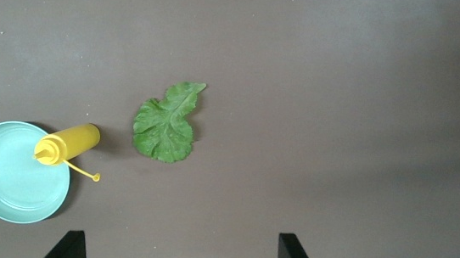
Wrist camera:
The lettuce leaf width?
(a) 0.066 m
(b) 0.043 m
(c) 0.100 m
c
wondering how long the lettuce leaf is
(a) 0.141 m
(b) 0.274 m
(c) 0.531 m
a
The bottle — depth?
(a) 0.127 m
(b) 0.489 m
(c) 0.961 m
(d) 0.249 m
b
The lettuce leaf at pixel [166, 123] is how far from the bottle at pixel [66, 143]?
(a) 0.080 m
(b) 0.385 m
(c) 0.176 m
c
